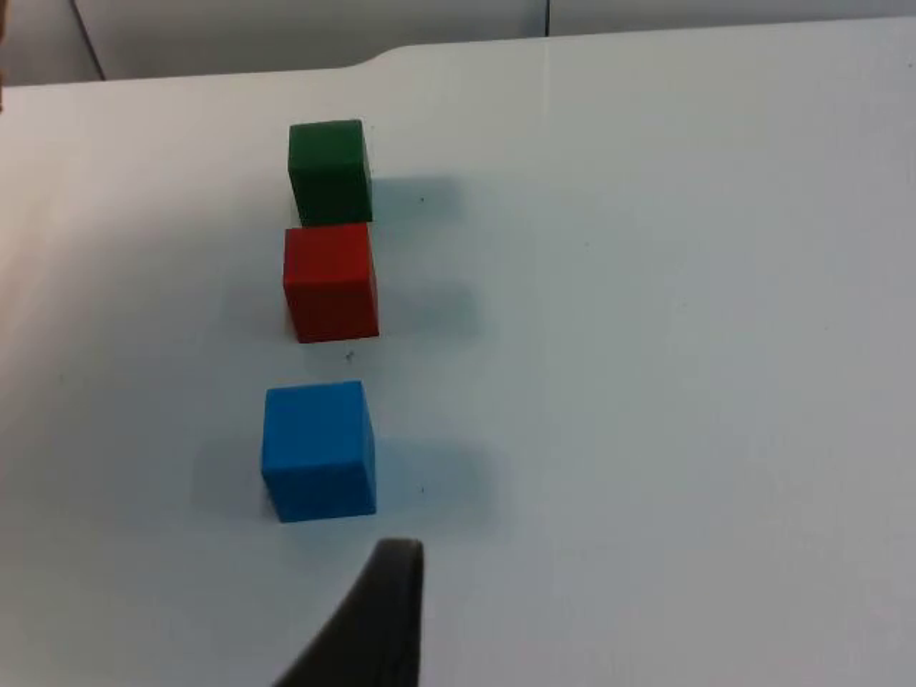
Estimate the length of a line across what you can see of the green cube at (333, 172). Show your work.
Real size ≈ 5.1 cm
Opposite edges: (290, 176), (368, 169)
Apparent size = sqrt((368 - 290)^2 + (176 - 169)^2) = 78 px
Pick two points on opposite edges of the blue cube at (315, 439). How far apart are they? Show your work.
Real size ≈ 6.7 cm
Opposite edges: (311, 385), (323, 517)
Apparent size = sqrt((323 - 311)^2 + (517 - 385)^2) = 133 px
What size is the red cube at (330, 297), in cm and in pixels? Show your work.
Real size ≈ 6.7 cm
Opposite edges: (324, 227), (334, 340)
Apparent size = sqrt((334 - 324)^2 + (340 - 227)^2) = 113 px
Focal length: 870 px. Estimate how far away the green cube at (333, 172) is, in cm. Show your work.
Depth = focal length * real size / apparent size = 870 * 5.1 / 78 = 56.9 cm
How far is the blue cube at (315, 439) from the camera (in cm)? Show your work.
Depth = focal length * real size / apparent size = 870 * 6.7 / 133 = 43.8 cm
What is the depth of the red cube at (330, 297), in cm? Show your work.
Depth = focal length * real size / apparent size = 870 * 6.7 / 113 = 51.6 cm
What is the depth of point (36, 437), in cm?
49.0
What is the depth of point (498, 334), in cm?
52.6
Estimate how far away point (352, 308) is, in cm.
50.8
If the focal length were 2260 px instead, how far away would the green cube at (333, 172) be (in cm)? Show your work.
Depth = focal length * real size / apparent size = 2260 * 5.1 / 78 = 147.8 cm
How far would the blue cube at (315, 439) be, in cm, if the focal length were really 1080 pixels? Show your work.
Depth = focal length * real size / apparent size = 1080 * 6.7 / 133 = 54.4 cm
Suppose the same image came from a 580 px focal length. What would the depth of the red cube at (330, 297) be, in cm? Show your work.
Depth = focal length * real size / apparent size = 580 * 6.7 / 113 = 34.4 cm
